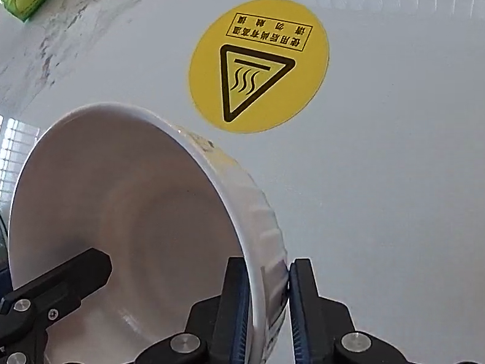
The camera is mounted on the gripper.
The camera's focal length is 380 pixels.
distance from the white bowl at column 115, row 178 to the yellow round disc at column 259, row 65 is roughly 126 millimeters
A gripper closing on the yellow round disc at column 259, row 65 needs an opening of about 98 millimeters.
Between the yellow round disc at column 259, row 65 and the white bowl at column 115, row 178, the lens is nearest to the white bowl.
